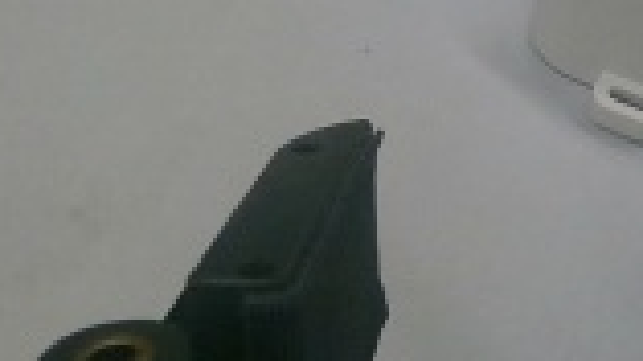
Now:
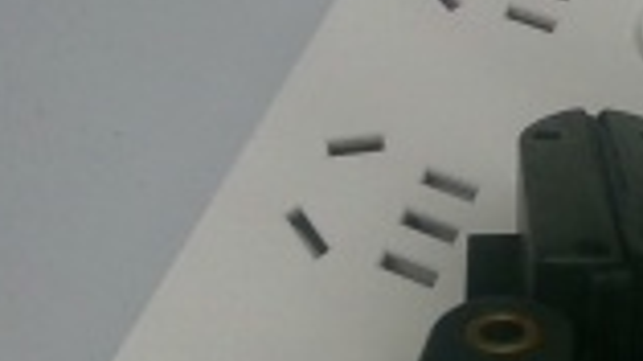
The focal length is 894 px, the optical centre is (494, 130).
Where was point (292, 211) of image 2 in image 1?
out of view
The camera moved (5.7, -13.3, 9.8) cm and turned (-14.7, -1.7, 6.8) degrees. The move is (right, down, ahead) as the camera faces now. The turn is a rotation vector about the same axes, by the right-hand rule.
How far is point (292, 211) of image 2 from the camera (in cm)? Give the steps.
In image 1: out of view, so can't triangulate
Estimated depth ≈ 11.6 cm
